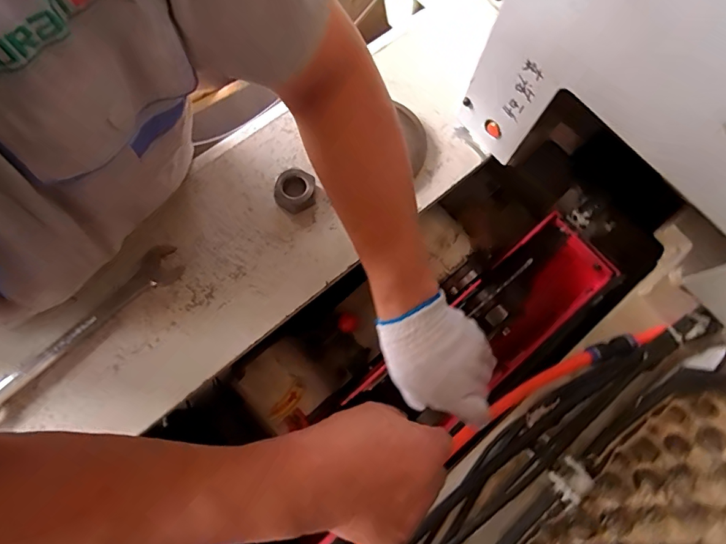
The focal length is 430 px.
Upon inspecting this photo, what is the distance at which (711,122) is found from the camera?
12.22 inches

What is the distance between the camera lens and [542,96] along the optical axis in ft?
1.370

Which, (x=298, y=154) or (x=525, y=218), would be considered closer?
(x=298, y=154)

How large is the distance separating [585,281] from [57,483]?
57.4 centimetres

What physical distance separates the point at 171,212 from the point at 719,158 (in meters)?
0.538

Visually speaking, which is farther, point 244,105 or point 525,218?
point 244,105

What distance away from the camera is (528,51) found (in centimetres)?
39.9

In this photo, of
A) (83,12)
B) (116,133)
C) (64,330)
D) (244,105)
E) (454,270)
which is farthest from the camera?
(244,105)

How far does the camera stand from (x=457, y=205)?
70.2 cm

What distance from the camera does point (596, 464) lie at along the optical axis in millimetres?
421

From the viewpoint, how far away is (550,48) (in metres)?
0.373

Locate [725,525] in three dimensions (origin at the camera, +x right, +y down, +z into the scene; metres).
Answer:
(0.316, 0.220, 0.374)

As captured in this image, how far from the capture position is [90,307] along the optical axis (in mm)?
476

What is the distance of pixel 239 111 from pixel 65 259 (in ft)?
2.372

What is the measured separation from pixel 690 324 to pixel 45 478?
0.558m

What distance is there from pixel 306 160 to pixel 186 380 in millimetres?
288

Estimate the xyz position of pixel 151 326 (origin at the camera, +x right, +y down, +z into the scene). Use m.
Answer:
(-0.228, 0.059, 0.472)

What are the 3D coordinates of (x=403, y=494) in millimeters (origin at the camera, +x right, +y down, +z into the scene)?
(27, 147, 286)

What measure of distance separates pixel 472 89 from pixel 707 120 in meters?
0.245

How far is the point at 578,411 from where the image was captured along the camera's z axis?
454 millimetres

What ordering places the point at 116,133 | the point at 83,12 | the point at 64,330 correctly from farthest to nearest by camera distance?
the point at 64,330, the point at 116,133, the point at 83,12

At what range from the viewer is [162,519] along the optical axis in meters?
0.247

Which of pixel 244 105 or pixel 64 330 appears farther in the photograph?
pixel 244 105
